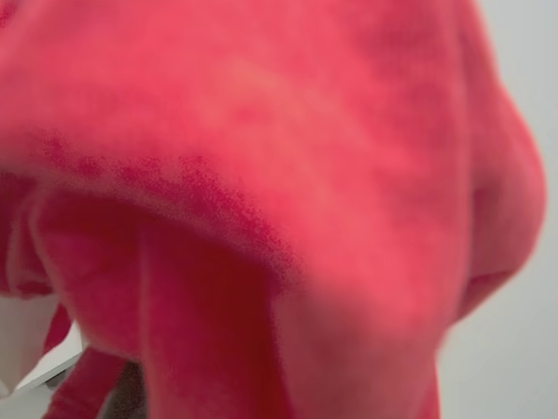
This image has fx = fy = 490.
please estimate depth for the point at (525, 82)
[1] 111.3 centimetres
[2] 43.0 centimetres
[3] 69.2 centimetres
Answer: [3] 69.2 centimetres
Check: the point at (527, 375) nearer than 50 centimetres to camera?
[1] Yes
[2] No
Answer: [2] No
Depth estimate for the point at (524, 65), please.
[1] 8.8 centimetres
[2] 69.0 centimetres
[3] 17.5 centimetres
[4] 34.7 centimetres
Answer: [2] 69.0 centimetres
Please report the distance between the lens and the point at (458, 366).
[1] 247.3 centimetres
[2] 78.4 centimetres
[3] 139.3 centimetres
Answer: [2] 78.4 centimetres
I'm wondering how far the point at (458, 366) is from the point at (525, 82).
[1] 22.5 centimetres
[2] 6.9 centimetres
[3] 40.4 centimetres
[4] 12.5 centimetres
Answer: [3] 40.4 centimetres
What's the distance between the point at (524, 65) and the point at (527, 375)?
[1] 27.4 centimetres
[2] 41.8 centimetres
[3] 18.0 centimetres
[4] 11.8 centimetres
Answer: [2] 41.8 centimetres
